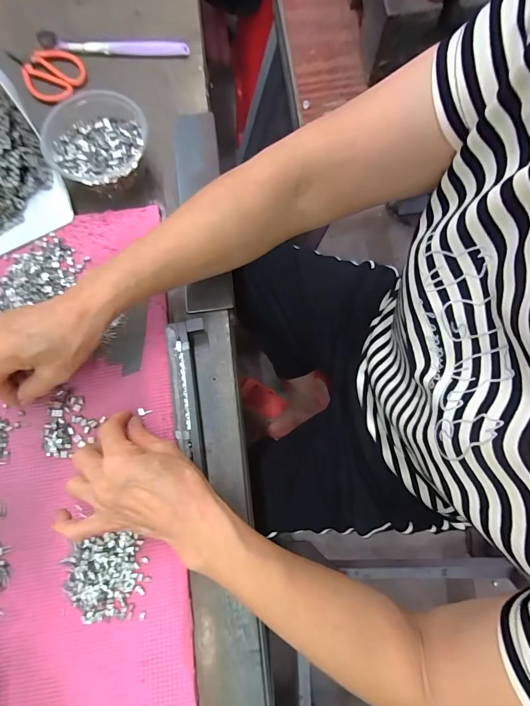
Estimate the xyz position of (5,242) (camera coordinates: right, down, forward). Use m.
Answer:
(-0.284, -0.116, 0.390)

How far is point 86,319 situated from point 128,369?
8.0 cm

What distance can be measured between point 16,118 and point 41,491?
391 mm

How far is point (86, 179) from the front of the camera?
0.38 meters

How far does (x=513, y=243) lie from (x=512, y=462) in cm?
12.9

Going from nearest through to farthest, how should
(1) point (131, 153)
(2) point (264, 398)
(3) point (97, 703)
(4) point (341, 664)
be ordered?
1. (4) point (341, 664)
2. (3) point (97, 703)
3. (1) point (131, 153)
4. (2) point (264, 398)

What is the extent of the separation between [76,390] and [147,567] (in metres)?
0.18

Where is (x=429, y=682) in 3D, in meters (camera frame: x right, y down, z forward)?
(0.109, 0.220, 0.212)

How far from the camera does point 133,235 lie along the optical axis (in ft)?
1.30

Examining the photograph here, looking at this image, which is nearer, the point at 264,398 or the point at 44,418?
the point at 44,418

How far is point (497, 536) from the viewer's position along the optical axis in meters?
0.21

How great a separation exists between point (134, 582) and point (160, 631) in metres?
0.05

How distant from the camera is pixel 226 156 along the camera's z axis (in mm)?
1337

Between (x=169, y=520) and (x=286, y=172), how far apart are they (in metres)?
0.29

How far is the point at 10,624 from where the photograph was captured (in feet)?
0.92

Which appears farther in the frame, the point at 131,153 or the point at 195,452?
the point at 131,153

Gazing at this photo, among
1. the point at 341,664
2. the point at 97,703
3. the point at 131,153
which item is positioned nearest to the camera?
the point at 341,664

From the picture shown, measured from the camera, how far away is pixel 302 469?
587 mm

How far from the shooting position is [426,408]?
274 mm

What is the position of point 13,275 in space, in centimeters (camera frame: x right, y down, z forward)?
(-26.7, -7.8, 37.5)

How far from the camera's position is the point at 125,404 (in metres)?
0.34

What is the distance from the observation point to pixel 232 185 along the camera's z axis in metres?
0.31

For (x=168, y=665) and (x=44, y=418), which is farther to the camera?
(x=44, y=418)
